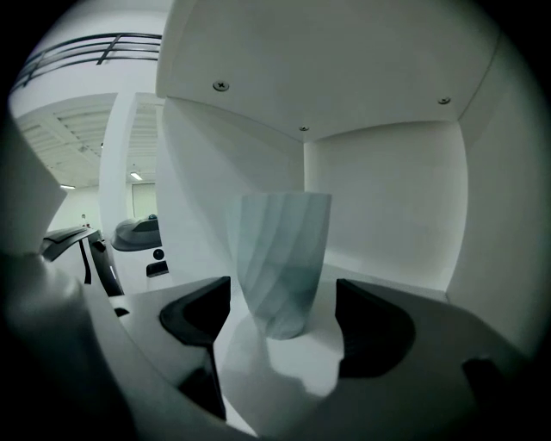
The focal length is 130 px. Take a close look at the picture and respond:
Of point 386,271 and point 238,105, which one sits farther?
point 386,271

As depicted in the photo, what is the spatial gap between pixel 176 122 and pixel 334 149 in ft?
0.687

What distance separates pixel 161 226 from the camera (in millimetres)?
94

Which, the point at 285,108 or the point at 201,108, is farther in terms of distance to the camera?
the point at 285,108

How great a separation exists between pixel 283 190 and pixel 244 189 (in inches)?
2.47

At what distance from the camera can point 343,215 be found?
7.67 inches

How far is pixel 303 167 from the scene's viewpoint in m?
0.208

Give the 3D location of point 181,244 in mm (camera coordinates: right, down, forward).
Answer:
(-91, 25, 106)

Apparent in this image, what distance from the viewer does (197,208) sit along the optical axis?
0.112 m

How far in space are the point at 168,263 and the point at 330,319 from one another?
0.171 m

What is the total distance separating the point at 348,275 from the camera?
0.615 ft

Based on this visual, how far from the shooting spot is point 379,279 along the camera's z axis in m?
0.158

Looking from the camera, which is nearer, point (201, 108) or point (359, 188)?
point (201, 108)

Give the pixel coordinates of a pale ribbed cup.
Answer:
(283, 263)

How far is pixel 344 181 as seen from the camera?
185 millimetres

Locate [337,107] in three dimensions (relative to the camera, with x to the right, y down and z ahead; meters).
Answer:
(0.064, -0.120, 0.109)

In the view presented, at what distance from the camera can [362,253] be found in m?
0.180

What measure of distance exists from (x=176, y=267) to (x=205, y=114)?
153 millimetres
